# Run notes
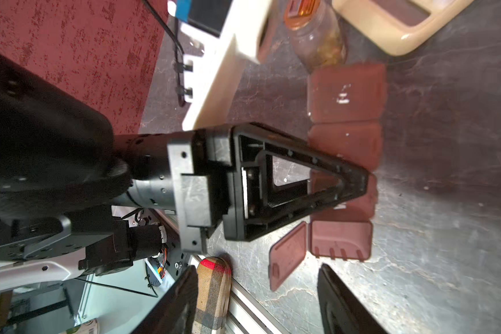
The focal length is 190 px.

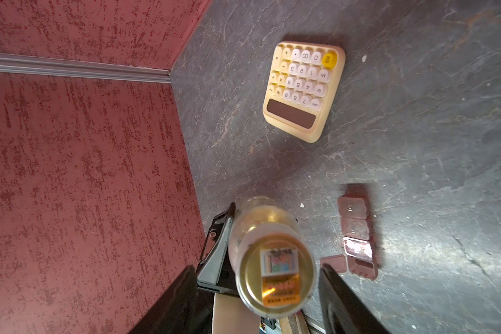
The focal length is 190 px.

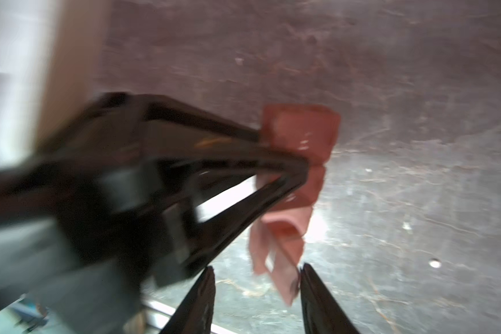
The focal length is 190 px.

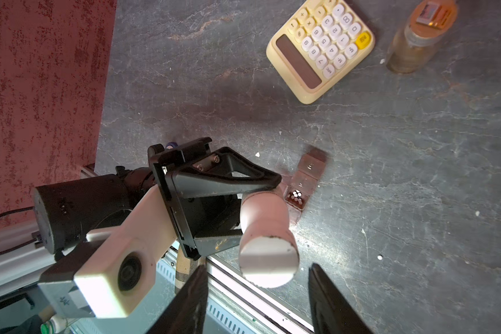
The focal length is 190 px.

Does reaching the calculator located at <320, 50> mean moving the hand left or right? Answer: Right
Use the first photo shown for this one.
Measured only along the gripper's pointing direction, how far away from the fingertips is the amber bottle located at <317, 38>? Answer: 17.5 centimeters
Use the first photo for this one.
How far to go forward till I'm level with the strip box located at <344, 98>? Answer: 5.0 centimeters
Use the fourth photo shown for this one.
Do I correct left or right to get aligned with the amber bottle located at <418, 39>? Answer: Right
